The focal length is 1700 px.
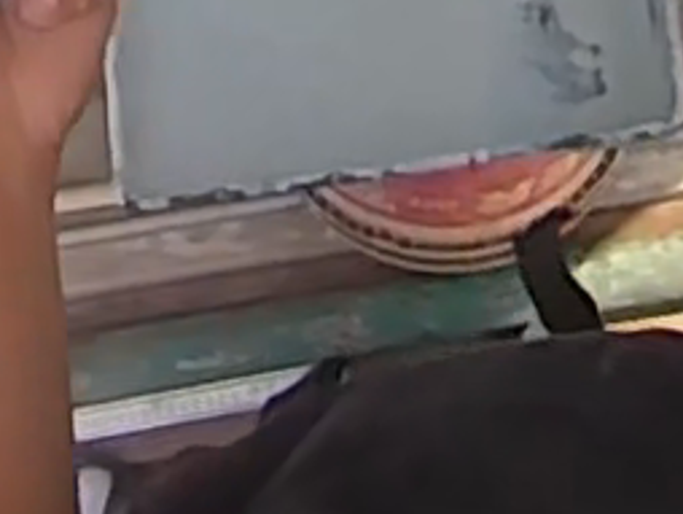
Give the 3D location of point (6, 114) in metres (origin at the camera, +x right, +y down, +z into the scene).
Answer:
(-0.093, -0.039, 0.470)

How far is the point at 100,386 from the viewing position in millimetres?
1549

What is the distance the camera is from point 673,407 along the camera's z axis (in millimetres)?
508

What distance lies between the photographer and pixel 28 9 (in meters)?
0.477

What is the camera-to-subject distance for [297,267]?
1.574 metres

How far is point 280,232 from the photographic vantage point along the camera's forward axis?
1595 mm

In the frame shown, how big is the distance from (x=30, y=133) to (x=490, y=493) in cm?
16.4

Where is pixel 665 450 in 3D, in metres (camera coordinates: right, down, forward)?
(0.090, 0.054, 0.478)

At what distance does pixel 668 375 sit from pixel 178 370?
1.047 meters

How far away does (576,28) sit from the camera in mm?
1105

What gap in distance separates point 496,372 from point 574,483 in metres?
0.093

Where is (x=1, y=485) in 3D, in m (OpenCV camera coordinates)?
(-0.097, 0.065, 0.485)

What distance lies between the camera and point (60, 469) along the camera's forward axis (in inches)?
19.57

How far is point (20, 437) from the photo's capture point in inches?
19.14

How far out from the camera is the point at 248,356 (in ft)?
5.069
